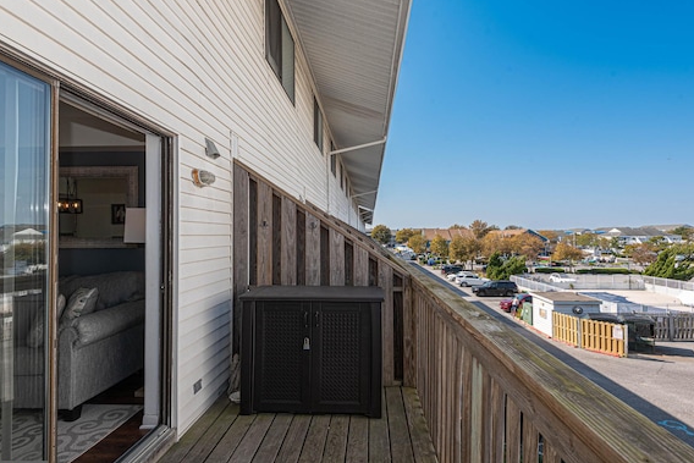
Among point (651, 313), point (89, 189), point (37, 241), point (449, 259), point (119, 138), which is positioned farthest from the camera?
point (449, 259)

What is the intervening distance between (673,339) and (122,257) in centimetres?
1992

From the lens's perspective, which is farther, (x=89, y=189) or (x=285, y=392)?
(x=89, y=189)

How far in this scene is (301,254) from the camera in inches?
148

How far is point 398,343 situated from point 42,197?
109 inches

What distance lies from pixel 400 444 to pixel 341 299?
0.96m

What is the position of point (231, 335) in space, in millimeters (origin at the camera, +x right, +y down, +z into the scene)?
(-976, 880, 3433)

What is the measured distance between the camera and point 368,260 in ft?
11.8

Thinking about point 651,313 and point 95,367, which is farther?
point 651,313

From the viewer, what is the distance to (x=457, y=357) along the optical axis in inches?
70.1

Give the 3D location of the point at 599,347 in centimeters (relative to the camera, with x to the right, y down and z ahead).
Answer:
(916, 421, 1446)

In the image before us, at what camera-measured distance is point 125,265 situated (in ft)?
16.5

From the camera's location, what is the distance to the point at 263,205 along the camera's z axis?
365cm

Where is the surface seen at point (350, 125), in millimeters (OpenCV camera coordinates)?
(80, -2584, 9750)

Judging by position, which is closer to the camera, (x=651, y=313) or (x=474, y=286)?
(x=651, y=313)

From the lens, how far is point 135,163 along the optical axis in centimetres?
503

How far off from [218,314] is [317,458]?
137 cm

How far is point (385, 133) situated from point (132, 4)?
24.2ft

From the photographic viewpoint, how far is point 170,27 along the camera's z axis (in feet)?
8.01

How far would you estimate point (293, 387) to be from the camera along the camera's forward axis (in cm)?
284

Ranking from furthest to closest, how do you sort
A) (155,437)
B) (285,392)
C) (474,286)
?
(474,286) → (285,392) → (155,437)

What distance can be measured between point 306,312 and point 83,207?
13.9 feet

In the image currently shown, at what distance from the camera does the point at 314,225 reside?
3736 mm
